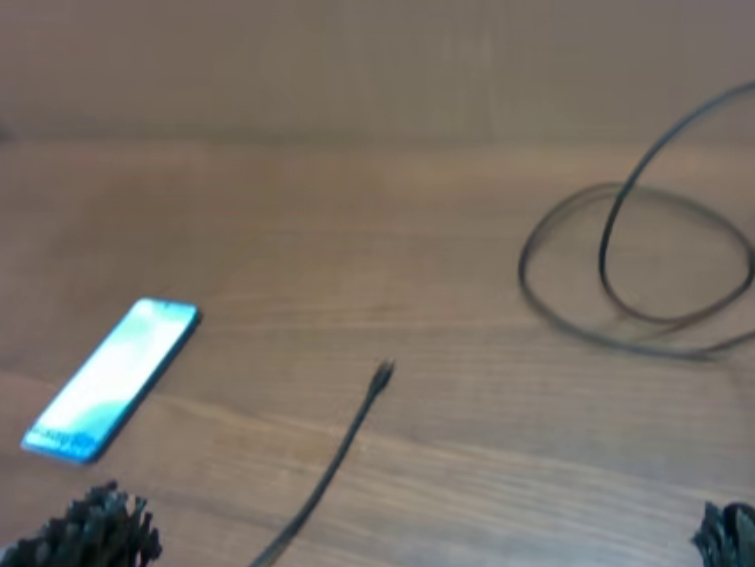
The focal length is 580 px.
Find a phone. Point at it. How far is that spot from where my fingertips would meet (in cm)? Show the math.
Where the fingertips would meet: at (433, 530), depth: about 9.5 cm
Phone: at (70, 435), depth: about 44.7 cm
Ahead = object depth - fingertip depth = 44.7 - 9.5 = 35.2 cm
Right of the fingertips: about -28.3 cm
Down from the fingertips: about 5.7 cm
Distance = sqrt(ahead^2 + right^2 + down^2) = sqrt(35.2^2 + (-28.3)^2 + 5.7^2) = 45.5 cm
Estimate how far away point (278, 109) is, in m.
0.701
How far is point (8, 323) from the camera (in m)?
0.572
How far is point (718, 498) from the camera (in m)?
0.341
